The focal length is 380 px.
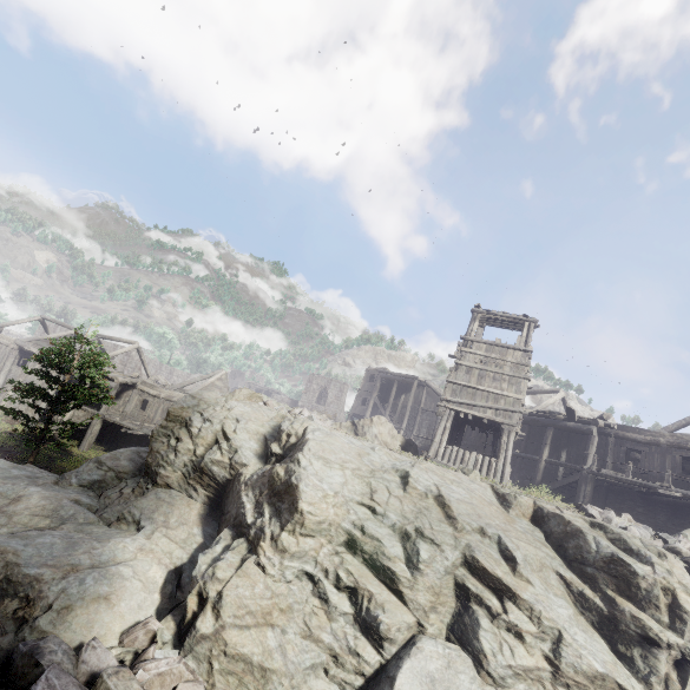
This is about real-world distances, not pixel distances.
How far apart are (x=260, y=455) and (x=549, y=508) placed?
9.39 m

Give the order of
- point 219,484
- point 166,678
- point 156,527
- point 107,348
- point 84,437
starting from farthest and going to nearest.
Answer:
1. point 107,348
2. point 84,437
3. point 219,484
4. point 156,527
5. point 166,678

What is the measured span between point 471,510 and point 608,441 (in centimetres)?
1585

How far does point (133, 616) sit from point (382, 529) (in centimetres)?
625

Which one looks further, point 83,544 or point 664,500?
point 664,500

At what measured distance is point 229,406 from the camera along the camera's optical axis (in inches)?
607

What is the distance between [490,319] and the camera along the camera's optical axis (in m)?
20.5

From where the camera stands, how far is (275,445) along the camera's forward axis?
1262cm

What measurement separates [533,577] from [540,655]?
1.53 m

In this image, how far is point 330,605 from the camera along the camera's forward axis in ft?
27.5

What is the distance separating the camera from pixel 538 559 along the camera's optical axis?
9427 millimetres

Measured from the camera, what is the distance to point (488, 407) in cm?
1750

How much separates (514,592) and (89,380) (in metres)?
21.4

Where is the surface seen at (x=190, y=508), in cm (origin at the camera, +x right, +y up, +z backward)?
(-524, -564, -1285)

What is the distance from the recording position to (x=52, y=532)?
10.3 metres

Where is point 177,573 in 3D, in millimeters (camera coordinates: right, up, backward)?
(-4691, -6481, -10557)

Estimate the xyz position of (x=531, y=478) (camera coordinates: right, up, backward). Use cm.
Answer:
(1074, -774, -2111)

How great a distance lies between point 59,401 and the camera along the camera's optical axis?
69.3 feet

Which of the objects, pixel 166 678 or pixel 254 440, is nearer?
pixel 166 678

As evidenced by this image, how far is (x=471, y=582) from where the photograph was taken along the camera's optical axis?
880cm

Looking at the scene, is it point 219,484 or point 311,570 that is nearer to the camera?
point 311,570

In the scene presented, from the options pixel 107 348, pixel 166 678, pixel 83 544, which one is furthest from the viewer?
pixel 107 348

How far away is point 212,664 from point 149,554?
436cm
